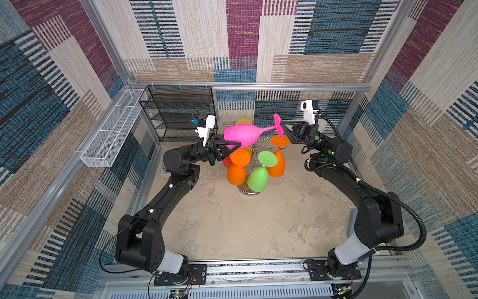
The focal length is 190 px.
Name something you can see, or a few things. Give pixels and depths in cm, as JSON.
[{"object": "aluminium mounting rail", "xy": [228, 279], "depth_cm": 74.1}, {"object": "white wire mesh basket", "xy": [102, 151], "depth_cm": 71.3}]
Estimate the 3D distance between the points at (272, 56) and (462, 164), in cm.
77.8
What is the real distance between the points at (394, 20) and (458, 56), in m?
0.326
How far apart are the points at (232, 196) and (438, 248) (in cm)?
79.6
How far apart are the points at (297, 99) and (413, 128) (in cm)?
53.8
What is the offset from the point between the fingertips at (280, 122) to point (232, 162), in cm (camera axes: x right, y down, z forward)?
-15.5, 12.7, 8.9
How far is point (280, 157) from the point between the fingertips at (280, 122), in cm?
23.3
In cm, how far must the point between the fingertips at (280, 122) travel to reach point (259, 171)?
23.6
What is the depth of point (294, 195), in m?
0.973
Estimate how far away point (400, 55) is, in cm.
78.1
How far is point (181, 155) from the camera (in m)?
0.527
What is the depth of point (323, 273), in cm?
74.2
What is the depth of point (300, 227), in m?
0.869
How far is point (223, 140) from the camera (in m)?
0.584
